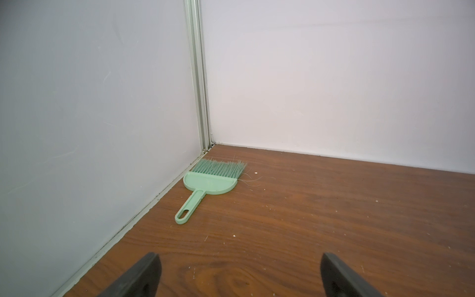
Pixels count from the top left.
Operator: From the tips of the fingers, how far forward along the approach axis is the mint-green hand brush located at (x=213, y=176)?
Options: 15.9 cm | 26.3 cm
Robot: 26.3 cm
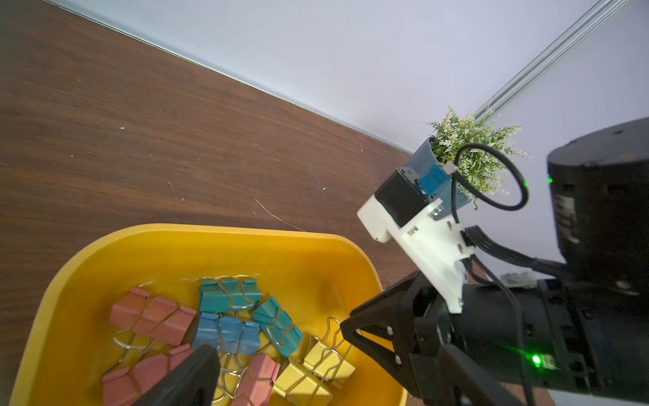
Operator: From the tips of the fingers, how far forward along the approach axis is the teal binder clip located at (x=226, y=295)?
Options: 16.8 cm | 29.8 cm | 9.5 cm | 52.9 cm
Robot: 9.5 cm
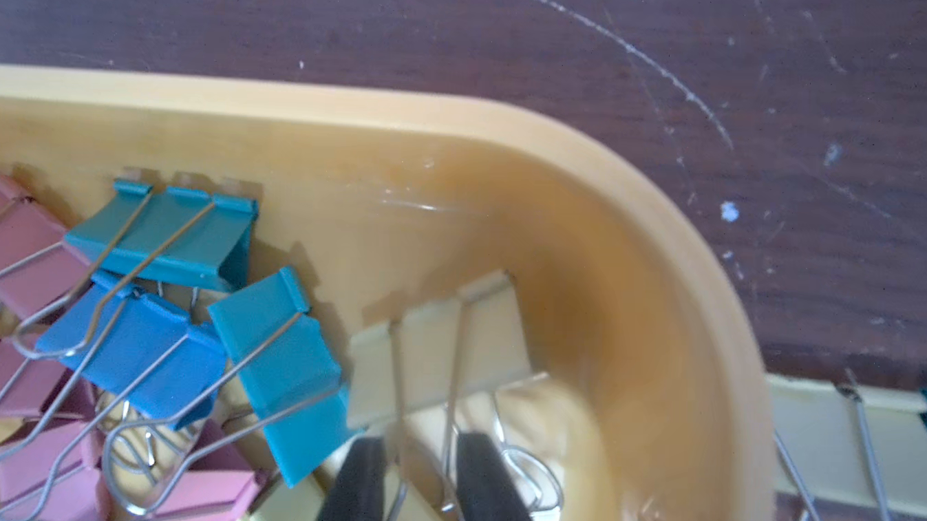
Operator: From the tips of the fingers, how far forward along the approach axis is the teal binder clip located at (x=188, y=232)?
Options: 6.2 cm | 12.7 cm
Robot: 6.2 cm
